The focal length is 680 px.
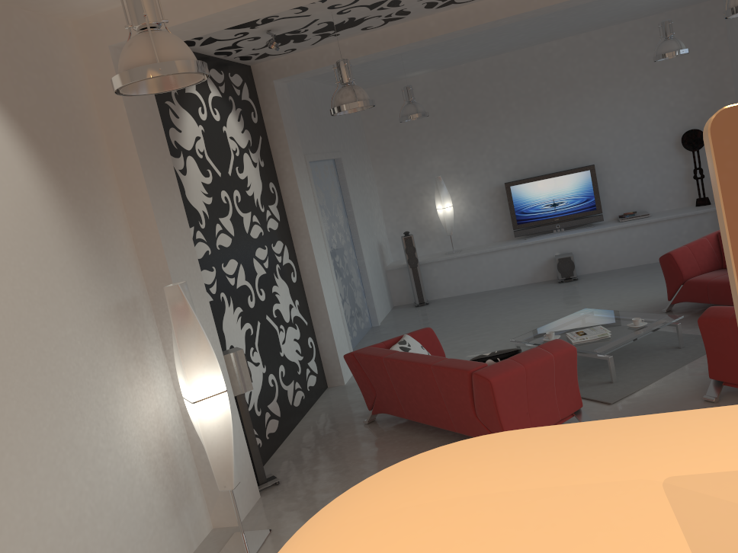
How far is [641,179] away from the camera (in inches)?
404

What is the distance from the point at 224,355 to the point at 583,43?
306 inches

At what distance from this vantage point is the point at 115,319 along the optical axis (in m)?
4.15

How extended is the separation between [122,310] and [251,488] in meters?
1.69

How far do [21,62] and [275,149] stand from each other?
341 centimetres

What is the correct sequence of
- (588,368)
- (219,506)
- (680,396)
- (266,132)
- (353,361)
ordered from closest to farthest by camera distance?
(219,506) → (680,396) → (353,361) → (588,368) → (266,132)

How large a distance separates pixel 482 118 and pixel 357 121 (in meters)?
1.99

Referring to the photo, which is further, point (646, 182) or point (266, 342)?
point (646, 182)

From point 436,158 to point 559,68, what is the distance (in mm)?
2283

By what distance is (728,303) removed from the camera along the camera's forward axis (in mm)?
6615

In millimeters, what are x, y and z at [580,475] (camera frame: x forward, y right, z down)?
(897, 282, 265)

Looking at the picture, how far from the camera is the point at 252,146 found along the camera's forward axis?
6616 millimetres

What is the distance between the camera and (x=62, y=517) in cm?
346

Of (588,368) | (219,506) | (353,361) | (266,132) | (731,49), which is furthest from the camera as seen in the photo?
(731,49)

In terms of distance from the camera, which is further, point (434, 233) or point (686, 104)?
point (434, 233)

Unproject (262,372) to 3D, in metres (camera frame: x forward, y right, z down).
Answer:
(5.96, -0.94, 0.84)

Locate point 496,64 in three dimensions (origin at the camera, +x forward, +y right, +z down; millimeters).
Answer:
(10430, 1972, -3278)

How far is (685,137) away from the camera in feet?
32.3

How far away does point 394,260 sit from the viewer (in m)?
11.4

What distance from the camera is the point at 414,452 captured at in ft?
17.3

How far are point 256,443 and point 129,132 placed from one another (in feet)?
8.07

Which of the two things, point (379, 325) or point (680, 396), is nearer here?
point (680, 396)

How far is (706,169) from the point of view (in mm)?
10035
